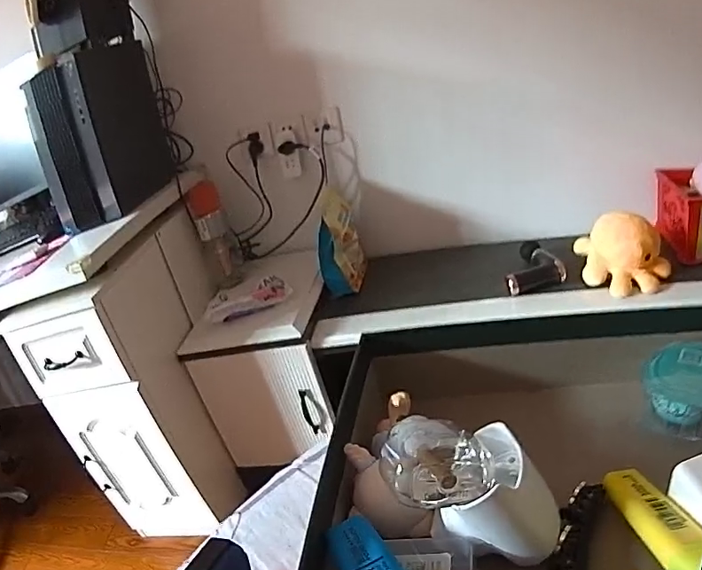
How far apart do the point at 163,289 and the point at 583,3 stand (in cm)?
106.5

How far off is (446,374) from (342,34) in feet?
3.33

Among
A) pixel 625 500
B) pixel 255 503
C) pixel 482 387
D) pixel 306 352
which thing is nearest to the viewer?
pixel 625 500

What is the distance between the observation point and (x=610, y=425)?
28.0cm

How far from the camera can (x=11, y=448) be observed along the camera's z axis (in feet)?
5.75

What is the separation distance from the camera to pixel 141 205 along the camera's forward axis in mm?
1091

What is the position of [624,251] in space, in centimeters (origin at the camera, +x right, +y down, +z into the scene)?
(51.2, -7.9, 94.8)

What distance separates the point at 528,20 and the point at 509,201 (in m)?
0.43

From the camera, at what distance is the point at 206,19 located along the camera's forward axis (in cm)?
115.2

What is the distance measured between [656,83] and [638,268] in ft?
1.53

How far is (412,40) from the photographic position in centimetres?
111.3

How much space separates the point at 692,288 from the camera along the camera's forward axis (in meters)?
0.92

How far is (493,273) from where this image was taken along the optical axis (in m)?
1.13

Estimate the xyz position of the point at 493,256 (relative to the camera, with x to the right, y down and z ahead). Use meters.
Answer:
(0.316, -0.068, 1.202)

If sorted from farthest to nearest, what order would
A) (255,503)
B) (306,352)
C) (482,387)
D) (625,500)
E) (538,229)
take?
(538,229) → (306,352) → (482,387) → (255,503) → (625,500)

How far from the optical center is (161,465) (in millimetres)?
1065

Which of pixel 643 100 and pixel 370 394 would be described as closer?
pixel 370 394

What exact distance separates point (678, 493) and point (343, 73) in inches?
44.92

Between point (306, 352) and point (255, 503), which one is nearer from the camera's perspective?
point (255, 503)

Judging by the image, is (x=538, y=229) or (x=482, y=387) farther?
(x=538, y=229)

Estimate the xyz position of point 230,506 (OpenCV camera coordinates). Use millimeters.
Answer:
(-304, 502, 1195)

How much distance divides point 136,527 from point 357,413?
1.18 metres

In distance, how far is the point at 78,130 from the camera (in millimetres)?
962
